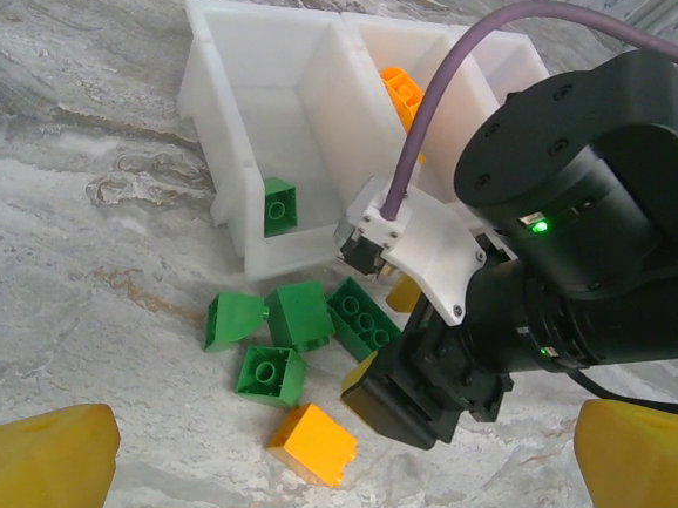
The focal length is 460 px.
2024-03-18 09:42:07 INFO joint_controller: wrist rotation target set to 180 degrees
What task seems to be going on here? Sorting toy bricks by colour
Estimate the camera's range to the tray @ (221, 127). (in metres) 0.281m
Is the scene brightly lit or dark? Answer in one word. Bright
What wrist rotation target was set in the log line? 180 degrees
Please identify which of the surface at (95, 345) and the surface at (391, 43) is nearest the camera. the surface at (95, 345)
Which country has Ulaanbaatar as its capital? Mongolia
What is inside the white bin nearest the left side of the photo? A green toy brick
